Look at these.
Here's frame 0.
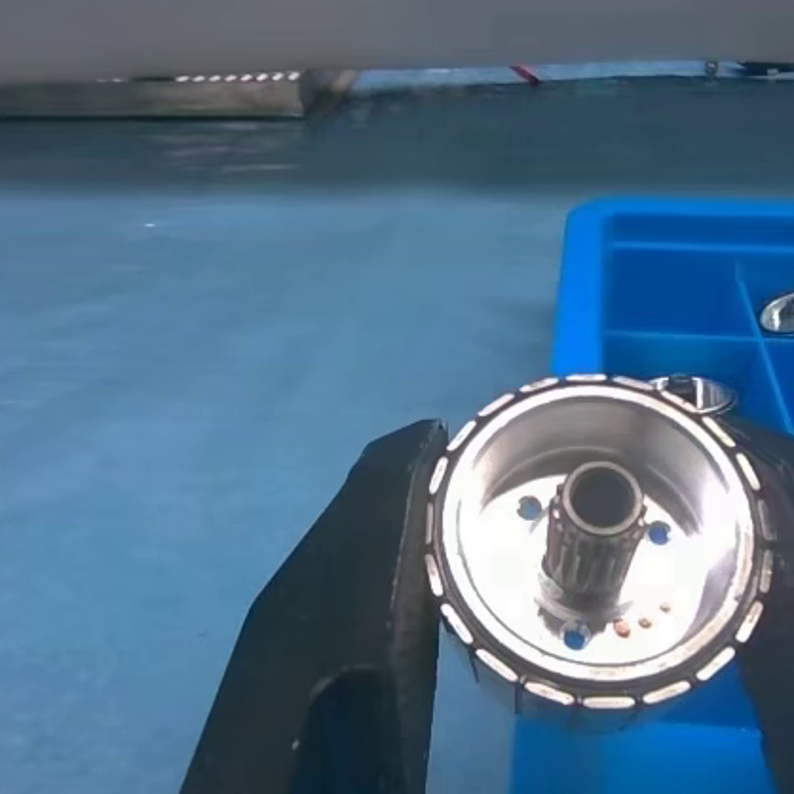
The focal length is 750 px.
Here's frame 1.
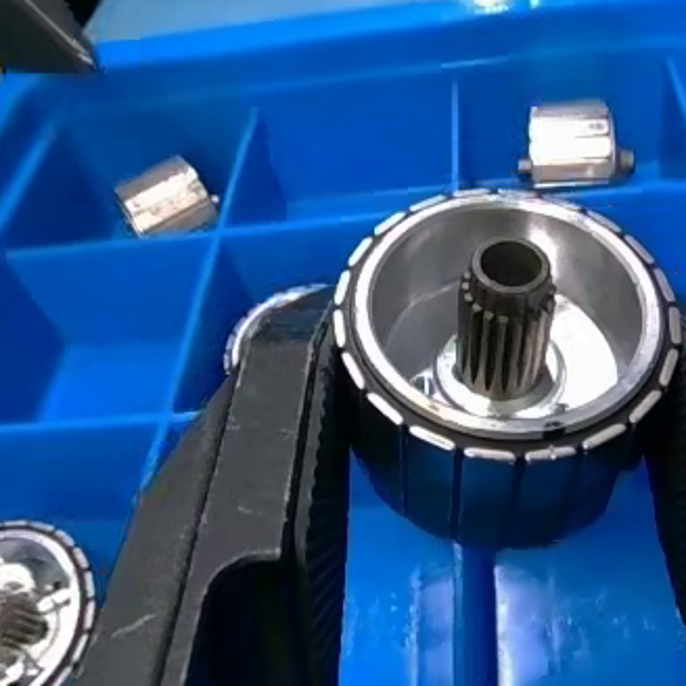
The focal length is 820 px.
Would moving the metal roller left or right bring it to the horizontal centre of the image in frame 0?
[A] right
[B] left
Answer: [B] left
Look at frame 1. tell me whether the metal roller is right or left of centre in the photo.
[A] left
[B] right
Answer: [B] right
